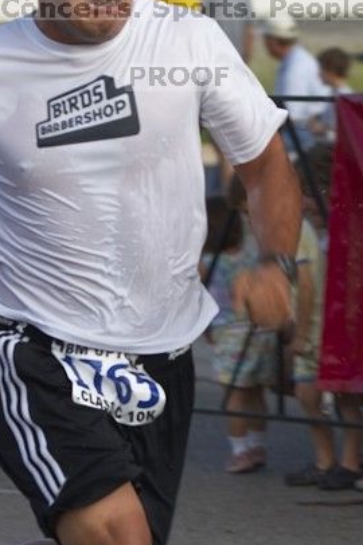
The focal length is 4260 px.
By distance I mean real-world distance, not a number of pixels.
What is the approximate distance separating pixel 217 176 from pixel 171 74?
1582 cm

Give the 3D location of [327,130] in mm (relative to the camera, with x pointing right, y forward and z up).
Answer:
(606, 17716, 589)

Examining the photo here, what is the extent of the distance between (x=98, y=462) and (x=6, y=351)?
38 cm

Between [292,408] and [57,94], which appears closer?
[57,94]

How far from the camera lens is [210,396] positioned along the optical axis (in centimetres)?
1960

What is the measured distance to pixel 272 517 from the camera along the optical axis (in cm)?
1511

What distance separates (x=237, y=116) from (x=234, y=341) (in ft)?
24.9

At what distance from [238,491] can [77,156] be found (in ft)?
25.0

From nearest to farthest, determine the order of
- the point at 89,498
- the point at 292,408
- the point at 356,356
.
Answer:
the point at 89,498 → the point at 356,356 → the point at 292,408

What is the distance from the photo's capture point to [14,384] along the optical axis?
859 cm

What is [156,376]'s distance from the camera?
342 inches

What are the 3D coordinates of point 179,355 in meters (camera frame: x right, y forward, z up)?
(0.00, 8.82, -0.17)

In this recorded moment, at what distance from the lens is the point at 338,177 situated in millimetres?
15290

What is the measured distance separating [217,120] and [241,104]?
0.06m

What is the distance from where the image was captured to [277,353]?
16388 millimetres

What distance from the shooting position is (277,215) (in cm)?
888

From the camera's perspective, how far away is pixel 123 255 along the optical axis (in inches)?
337

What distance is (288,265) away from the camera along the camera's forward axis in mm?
8650

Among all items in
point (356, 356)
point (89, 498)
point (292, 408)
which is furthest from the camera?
point (292, 408)

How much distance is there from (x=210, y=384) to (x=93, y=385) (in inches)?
465

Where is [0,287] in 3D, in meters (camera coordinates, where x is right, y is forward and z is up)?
(-0.37, 8.77, -0.03)

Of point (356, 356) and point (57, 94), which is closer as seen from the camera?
point (57, 94)

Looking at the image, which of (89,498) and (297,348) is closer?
(89,498)
